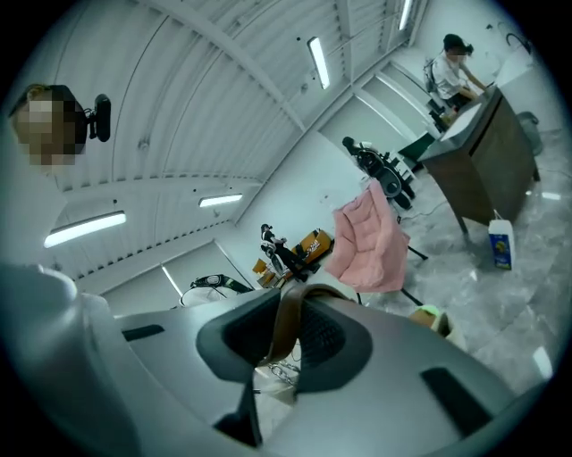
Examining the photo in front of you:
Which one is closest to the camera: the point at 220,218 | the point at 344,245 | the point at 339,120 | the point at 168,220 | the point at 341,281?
the point at 341,281

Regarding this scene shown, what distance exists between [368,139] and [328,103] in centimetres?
135.4

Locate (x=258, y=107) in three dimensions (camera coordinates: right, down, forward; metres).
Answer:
(-0.462, -1.938, 1.754)

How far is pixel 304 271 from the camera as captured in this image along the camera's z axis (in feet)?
10.448

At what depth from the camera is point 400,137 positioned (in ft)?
7.782

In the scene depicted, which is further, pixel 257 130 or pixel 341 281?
pixel 257 130

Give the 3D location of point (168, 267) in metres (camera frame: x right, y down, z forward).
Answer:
(-2.800, 0.970, 2.509)

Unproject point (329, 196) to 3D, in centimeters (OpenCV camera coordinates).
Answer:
(100.1, -70.3, 308.6)

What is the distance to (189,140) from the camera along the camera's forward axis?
1408 millimetres

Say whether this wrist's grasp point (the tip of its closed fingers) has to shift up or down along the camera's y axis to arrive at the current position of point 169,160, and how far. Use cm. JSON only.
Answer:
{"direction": "up", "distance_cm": 95.3}

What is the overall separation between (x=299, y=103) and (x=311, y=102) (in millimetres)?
427

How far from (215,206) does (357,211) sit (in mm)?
3266

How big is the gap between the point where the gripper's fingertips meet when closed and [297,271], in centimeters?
312.6

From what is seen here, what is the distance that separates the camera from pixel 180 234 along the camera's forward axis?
9.441ft

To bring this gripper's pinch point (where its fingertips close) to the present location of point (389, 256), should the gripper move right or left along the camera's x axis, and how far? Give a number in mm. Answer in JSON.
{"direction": "right", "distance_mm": 605}

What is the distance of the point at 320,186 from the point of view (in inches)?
131.30

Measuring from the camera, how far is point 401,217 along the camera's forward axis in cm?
169.9

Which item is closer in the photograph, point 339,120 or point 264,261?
point 339,120

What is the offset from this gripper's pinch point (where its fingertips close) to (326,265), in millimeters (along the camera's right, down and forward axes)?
(351, 290, 1020)

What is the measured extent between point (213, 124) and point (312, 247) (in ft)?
10.173

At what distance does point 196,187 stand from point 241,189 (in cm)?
150.2

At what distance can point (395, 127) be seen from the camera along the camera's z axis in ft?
7.687

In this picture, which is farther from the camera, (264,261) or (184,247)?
(264,261)

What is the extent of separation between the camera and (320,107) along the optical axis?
2672 mm

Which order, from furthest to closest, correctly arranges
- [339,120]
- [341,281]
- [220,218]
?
[220,218], [339,120], [341,281]

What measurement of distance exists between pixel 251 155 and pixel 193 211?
71.43 inches

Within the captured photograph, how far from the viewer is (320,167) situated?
3235 mm
